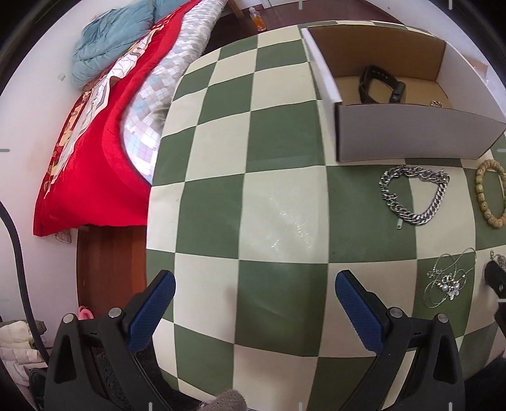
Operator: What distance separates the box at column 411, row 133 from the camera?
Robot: That's 9.1 cm.
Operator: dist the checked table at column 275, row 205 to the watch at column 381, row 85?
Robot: That's roughly 17.8 cm.
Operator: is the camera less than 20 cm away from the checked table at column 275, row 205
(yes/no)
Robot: Yes.
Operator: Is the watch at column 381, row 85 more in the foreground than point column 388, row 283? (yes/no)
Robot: No.
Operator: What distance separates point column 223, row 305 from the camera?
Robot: 15.6 cm.
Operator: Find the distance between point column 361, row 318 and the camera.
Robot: I'd say 7.3 cm.
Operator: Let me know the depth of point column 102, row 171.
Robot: I'd say 29.1 cm.
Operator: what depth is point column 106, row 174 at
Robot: It's roughly 29.5 cm from the lens.
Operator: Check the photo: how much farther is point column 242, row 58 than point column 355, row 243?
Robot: Approximately 10.0 cm.
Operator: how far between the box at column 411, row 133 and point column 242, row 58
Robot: 26.3 cm
